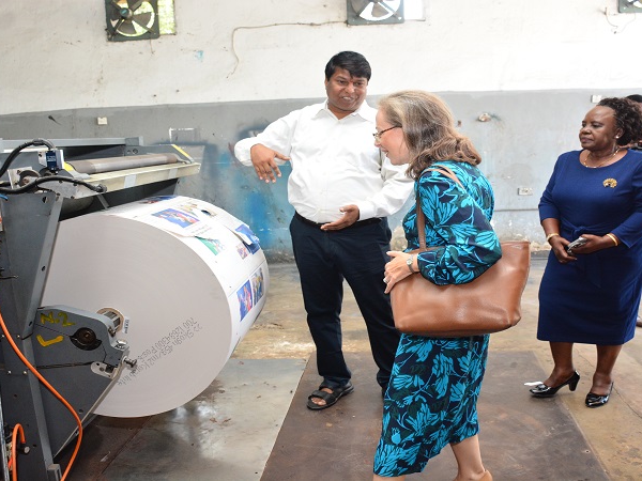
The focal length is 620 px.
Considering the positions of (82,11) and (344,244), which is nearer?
(344,244)

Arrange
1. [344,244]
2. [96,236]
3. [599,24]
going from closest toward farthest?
[96,236] → [344,244] → [599,24]

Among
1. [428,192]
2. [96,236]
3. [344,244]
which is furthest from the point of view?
[344,244]

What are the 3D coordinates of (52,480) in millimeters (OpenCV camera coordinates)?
(-858, 769, 1935)

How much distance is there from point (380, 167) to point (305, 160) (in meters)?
0.31

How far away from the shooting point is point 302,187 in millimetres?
2569

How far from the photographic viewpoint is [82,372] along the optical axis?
1941 mm

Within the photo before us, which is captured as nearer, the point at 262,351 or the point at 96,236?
the point at 96,236

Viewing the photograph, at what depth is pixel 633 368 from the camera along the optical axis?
10.2ft

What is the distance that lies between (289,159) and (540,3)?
3698 millimetres

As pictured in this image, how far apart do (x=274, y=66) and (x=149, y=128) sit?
128cm

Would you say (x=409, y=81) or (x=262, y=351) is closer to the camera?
(x=262, y=351)

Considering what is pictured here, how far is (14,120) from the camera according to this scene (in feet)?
18.3

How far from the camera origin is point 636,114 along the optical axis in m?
2.50

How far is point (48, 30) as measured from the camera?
5437 millimetres

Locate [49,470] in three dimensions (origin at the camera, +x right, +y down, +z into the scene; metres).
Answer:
(-0.87, 0.74, 1.93)

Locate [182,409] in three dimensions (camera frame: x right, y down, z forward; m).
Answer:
(-0.61, 0.74, 2.67)

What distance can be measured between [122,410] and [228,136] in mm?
3705

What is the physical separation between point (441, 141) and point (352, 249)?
940mm

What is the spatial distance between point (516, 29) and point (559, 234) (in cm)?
328

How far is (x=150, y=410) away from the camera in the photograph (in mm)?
2193

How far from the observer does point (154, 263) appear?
2.05 metres

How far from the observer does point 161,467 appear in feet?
7.28
